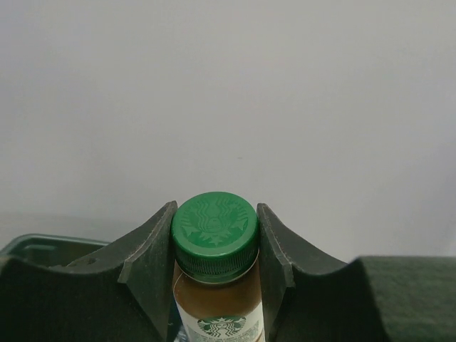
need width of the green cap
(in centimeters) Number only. 3.5
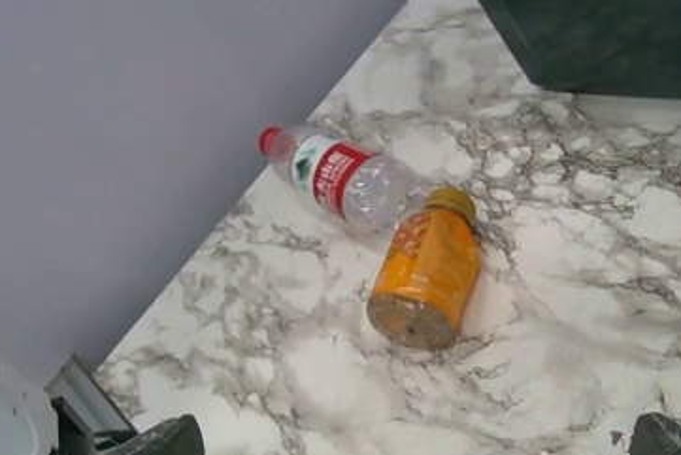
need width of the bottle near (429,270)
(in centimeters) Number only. 6.5
